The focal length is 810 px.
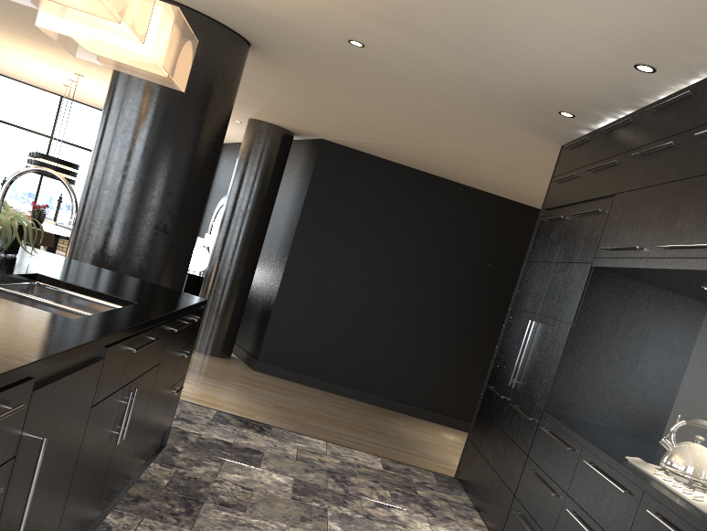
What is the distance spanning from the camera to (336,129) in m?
8.36

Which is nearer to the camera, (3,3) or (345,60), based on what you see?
(345,60)

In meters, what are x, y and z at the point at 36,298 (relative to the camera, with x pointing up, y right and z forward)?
(-0.12, -1.13, 2.93)

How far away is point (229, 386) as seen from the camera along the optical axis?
25.9 feet

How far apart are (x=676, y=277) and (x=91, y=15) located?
263cm

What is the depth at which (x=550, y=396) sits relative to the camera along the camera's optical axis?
14.2 feet

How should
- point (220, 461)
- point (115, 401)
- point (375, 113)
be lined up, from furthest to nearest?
point (375, 113), point (220, 461), point (115, 401)

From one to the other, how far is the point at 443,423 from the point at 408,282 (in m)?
1.71

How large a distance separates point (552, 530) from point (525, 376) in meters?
1.36

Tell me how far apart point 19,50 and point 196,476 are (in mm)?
7602

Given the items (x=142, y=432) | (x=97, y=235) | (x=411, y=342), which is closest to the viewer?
(x=142, y=432)

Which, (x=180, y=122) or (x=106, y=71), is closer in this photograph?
(x=180, y=122)

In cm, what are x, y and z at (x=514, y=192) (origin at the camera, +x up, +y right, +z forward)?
(77, 173, 877)

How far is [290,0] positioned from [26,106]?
34.1 feet

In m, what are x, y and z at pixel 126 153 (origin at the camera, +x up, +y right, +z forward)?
(0.71, -1.46, 5.37)

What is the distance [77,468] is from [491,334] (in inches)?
289

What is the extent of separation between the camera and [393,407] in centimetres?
931

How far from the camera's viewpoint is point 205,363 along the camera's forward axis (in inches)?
346

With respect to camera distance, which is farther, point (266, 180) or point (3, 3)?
point (266, 180)

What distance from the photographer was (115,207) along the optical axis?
5.37 meters

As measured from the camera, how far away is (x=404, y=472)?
546cm

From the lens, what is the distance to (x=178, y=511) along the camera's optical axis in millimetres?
3479

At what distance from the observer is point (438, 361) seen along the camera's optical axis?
30.7ft
